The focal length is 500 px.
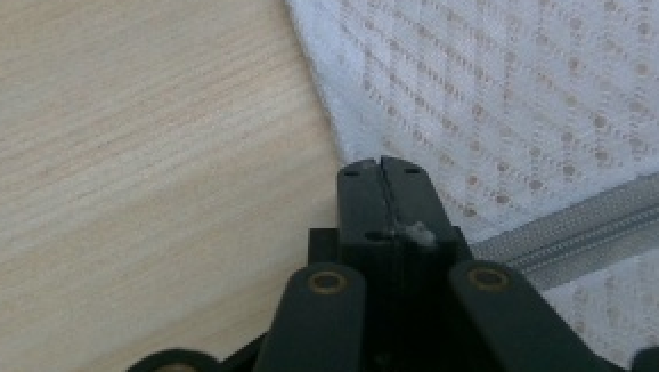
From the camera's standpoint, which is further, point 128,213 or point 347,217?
point 128,213

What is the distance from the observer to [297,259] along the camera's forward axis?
0.120m

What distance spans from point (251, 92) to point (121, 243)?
1.86 inches

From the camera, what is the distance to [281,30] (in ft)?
0.404

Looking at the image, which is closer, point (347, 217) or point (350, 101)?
point (347, 217)

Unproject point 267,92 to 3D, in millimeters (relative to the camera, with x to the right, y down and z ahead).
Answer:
(-15, -23, 122)

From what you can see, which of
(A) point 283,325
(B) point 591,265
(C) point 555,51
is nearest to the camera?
(A) point 283,325

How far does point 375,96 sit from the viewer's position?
123mm

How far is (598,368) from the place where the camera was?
0.175 ft

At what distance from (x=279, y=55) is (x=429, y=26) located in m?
0.039

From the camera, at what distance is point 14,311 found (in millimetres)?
115

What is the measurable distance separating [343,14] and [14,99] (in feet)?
0.273

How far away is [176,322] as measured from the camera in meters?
0.117

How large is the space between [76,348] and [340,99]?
0.085m

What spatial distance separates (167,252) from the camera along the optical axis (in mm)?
118

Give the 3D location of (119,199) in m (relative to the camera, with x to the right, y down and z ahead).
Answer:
(-0.050, 0.003, 0.118)

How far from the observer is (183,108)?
121mm

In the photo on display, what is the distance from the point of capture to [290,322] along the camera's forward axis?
62mm

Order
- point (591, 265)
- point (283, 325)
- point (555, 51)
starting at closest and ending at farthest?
point (283, 325)
point (591, 265)
point (555, 51)

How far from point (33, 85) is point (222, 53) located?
0.152 ft

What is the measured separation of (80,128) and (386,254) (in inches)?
3.38

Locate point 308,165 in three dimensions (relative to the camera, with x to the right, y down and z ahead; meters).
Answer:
(-0.005, -0.005, 0.121)
